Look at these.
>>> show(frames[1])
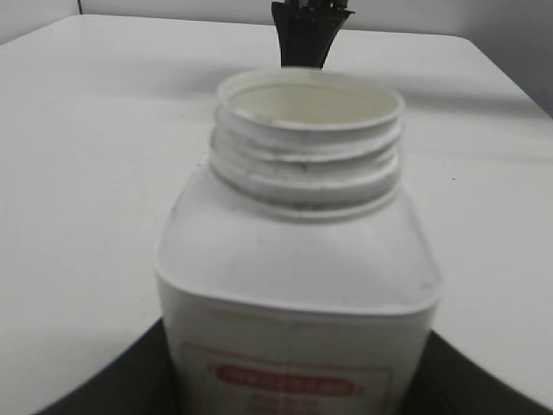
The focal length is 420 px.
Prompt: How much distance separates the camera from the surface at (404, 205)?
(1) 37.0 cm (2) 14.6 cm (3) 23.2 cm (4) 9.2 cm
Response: (3)

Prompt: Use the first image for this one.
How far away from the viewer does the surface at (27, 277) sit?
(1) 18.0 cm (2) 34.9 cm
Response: (1)

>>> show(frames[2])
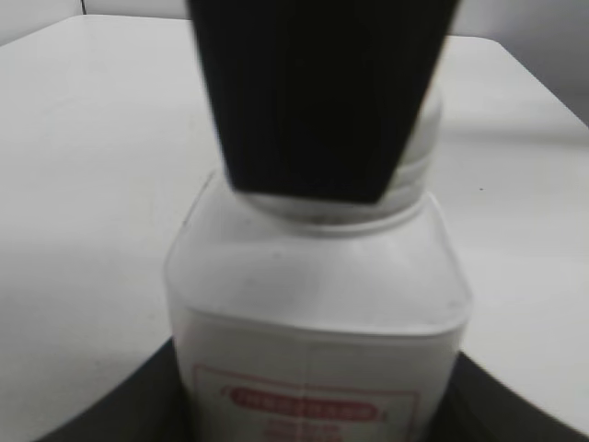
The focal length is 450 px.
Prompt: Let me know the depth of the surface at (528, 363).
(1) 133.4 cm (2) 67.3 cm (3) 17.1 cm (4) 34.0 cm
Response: (3)

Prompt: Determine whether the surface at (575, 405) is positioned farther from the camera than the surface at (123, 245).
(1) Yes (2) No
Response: (2)

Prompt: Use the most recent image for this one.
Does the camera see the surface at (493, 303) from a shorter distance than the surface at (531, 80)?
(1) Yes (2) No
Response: (1)

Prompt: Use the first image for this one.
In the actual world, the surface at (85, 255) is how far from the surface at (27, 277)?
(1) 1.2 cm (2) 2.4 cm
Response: (2)

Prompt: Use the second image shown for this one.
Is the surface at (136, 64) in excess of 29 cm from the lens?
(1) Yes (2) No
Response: (1)

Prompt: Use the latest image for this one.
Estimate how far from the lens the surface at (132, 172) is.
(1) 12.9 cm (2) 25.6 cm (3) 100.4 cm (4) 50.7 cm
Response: (2)

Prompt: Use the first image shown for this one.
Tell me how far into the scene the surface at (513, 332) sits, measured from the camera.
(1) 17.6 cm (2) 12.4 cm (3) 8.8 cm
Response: (1)

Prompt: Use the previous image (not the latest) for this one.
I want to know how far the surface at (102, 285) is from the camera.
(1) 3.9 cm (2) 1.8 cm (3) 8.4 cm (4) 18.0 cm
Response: (4)

